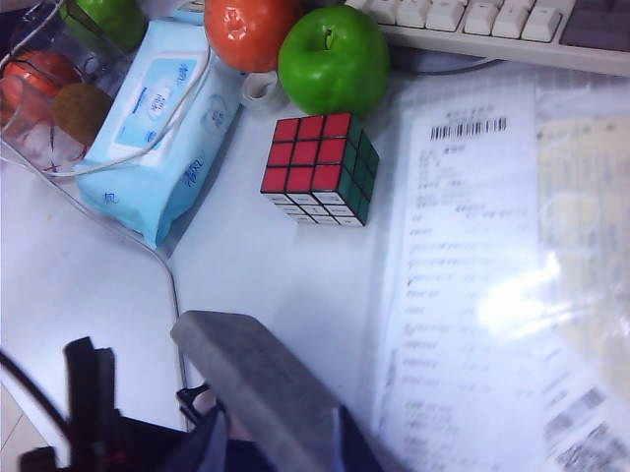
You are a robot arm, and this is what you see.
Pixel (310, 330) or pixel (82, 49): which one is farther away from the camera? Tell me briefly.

That would be pixel (82, 49).

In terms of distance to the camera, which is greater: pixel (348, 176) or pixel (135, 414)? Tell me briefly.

Pixel (135, 414) is the more distant one.

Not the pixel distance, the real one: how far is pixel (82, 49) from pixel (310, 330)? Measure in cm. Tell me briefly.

I get 39.7 centimetres.

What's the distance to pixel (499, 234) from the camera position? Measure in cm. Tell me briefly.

26.9 centimetres.

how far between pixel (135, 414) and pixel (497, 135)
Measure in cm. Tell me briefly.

That's roughly 33.5 centimetres.

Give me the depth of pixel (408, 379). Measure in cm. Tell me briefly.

Somewhere near 26.3 centimetres.

